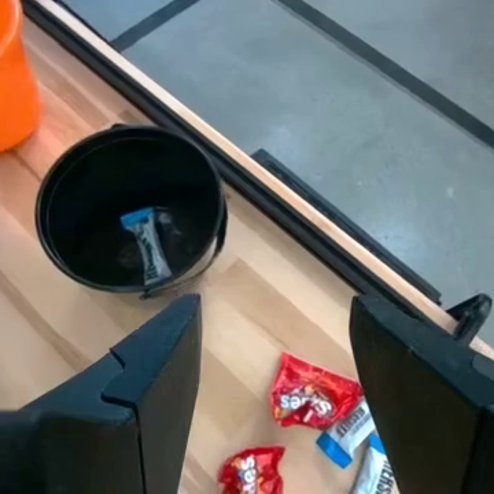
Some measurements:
Relative to my fingers, the blue candy seen at 146,242 is on my left.
For the fingertips to be even with the blue candy seen at 146,242, the arm must advance 31 centimetres.
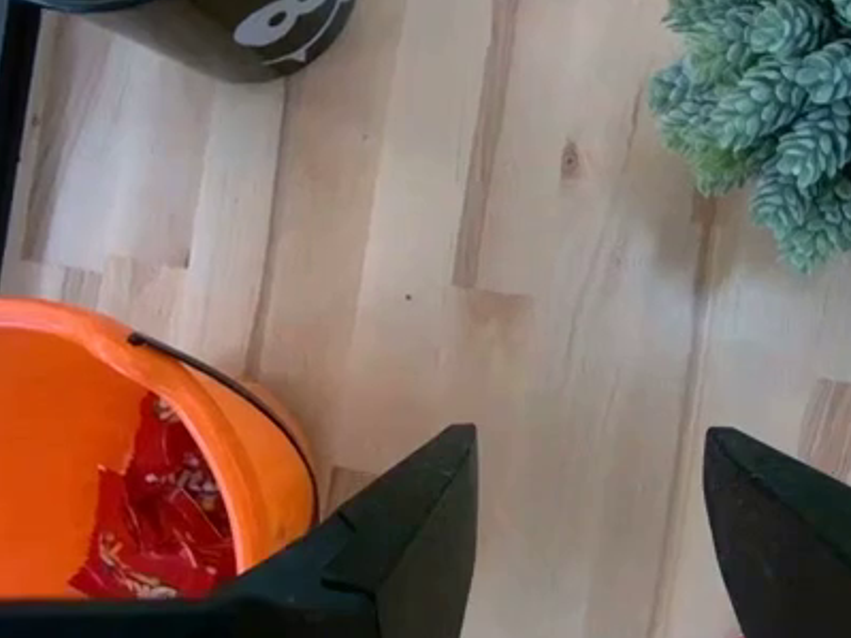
Relative to my fingers, the orange basket seen at 37,436 is on my left.
For the fingertips to be even with the orange basket seen at 37,436, the arm must advance 15 centimetres.
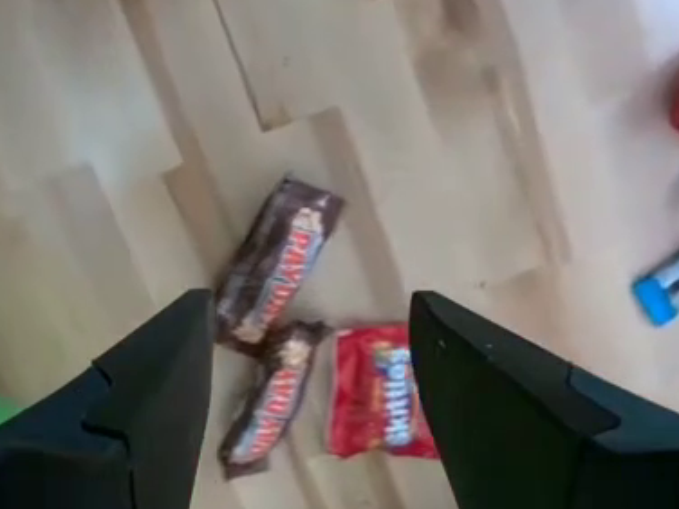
Relative to my fingers, the red packet seen at 378,394 is on my right.
For the fingertips to be even with the red packet seen at 378,394, the arm must advance 18 centimetres.
